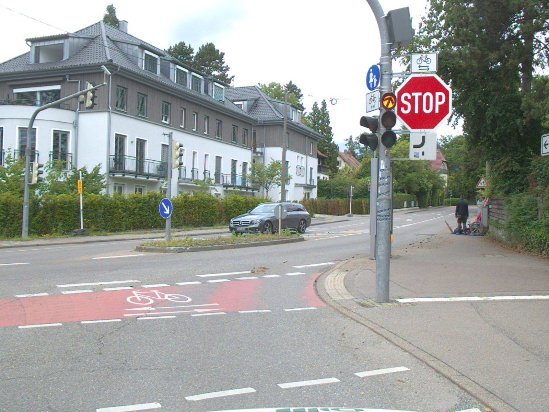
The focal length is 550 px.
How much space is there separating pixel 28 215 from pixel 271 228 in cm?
1059

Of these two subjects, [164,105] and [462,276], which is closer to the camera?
[462,276]

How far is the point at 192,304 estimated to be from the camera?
27.8 feet

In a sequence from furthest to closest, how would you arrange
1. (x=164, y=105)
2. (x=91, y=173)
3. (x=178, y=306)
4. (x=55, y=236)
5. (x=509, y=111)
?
(x=164, y=105), (x=91, y=173), (x=55, y=236), (x=509, y=111), (x=178, y=306)

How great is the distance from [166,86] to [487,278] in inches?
1284

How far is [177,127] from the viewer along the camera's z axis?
42304 mm

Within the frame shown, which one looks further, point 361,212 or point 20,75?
point 361,212

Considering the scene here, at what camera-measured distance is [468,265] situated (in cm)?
1329

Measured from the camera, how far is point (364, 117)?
915 centimetres

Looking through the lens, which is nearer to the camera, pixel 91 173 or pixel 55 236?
pixel 55 236

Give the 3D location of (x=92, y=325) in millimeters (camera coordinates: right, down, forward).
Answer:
(-2235, 1397, 6900)

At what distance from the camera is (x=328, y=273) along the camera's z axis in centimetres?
1243

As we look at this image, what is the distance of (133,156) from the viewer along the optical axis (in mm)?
37646

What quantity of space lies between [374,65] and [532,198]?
32.8 feet

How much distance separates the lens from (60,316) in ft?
24.4

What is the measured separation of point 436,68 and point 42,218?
871 inches

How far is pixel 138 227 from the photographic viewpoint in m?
30.1

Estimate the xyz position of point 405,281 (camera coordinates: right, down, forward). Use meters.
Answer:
(2.66, 1.46, 11.18)

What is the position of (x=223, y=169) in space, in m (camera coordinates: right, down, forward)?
(-4.50, -3.05, 48.90)

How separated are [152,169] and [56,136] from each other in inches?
268

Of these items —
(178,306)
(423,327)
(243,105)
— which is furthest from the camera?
(243,105)

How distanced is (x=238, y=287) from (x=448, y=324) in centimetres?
438

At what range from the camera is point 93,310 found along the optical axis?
785 cm
